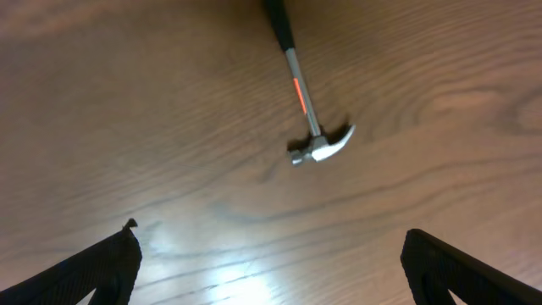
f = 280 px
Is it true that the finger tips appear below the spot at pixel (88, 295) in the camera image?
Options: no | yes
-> no
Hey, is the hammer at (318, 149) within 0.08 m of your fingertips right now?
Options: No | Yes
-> No
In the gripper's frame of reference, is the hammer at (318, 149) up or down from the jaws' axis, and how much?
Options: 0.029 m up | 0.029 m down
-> 0.029 m down
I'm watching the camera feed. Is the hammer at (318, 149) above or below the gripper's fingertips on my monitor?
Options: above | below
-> above
